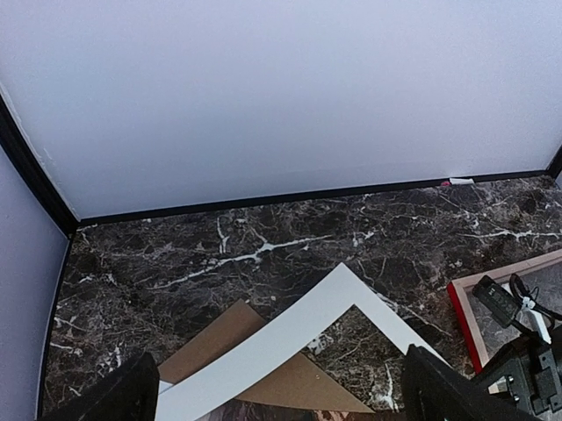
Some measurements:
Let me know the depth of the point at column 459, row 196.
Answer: 51.0cm
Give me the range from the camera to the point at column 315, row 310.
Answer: 37.9cm
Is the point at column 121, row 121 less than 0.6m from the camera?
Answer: yes
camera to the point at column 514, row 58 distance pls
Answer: 35.8cm
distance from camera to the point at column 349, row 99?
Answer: 41.4cm
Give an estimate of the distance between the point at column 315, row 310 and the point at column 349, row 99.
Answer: 30.3cm
